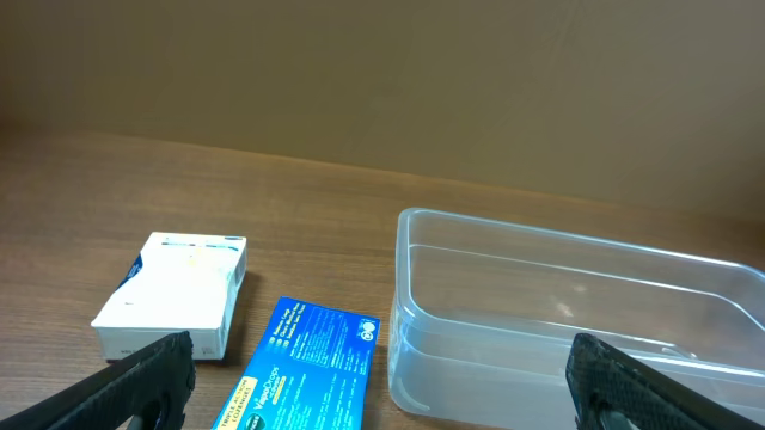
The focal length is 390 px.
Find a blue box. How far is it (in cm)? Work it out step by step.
Position in the image: (301, 387)
Endpoints: (250, 363), (365, 385)
Apparent span = √((365 - 250)² + (385 - 363)²) = 117 px
True span ≈ 7.4 cm
Distance from the camera = focal length × true span / apparent span = 390 × 7.4 / 117 = 24.7 cm
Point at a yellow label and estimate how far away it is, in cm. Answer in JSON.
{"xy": [243, 393], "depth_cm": 22.7}
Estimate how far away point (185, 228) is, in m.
0.405
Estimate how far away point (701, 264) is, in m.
0.323
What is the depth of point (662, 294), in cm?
34.4
